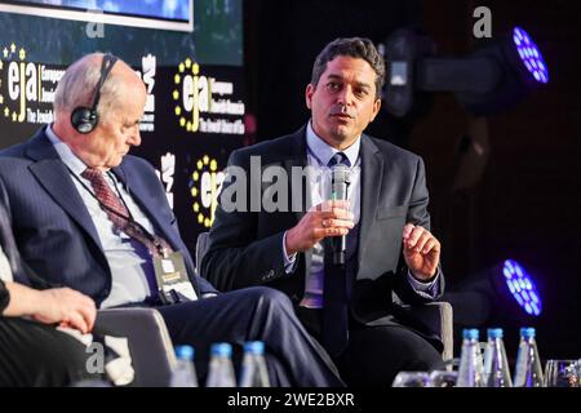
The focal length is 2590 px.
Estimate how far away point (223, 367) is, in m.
5.39
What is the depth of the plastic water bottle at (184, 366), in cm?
529.4
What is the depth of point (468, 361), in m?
6.29
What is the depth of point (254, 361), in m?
5.55
